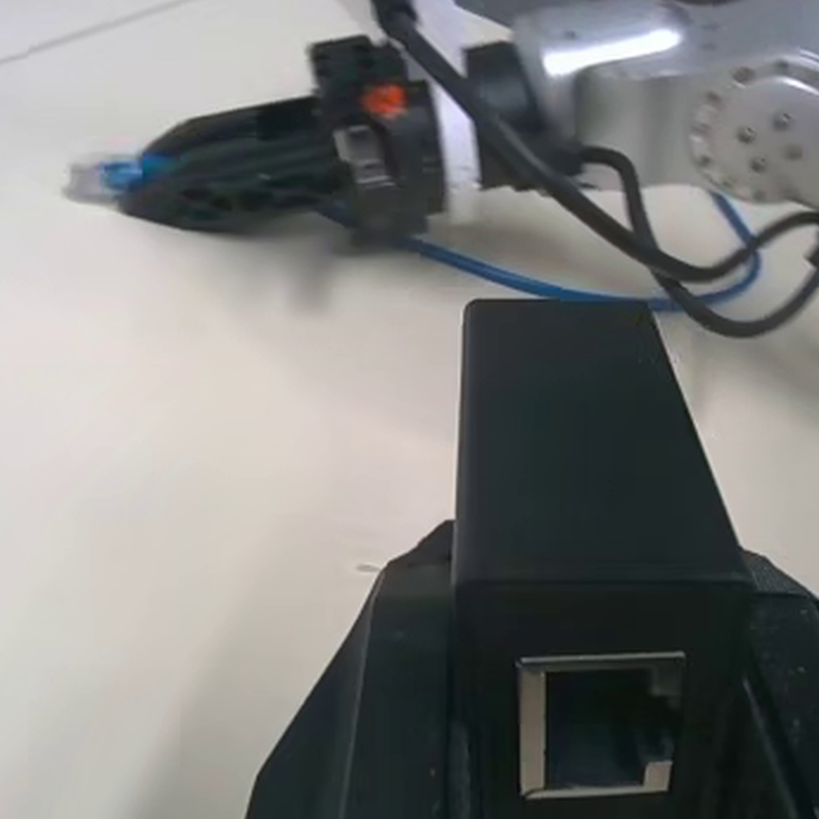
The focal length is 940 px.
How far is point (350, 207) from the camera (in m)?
0.317
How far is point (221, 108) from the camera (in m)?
0.387
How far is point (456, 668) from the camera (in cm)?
6.8
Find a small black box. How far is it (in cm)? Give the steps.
Location: (604, 585)
Edges: (456, 669), (741, 669)
Size in pixels = 741 - 456 = 285 px
Physical size ~ 2.0 cm
Depth = focal length * physical size / size in pixels = 940 * 2.0 / 285 = 6.6 cm
